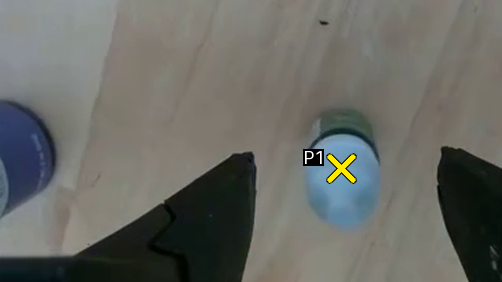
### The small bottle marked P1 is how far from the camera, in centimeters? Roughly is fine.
9 centimetres

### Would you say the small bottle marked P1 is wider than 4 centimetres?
no

